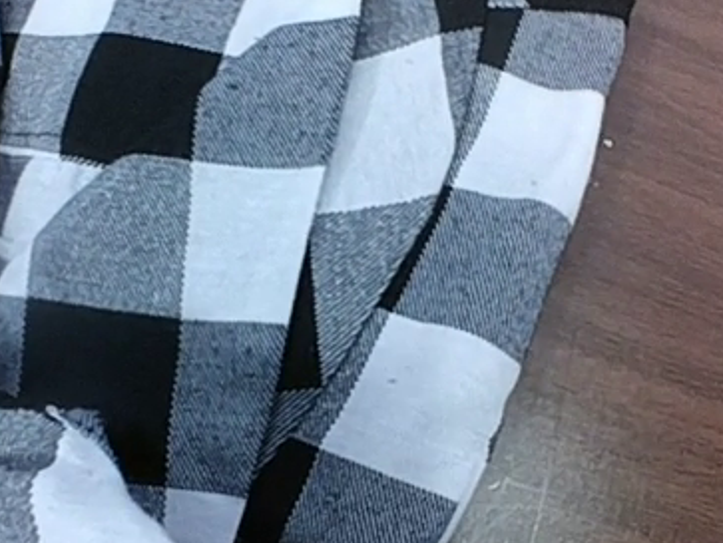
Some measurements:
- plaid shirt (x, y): (194, 247)
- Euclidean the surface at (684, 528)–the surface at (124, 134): 17.5 centimeters
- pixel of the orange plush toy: not found
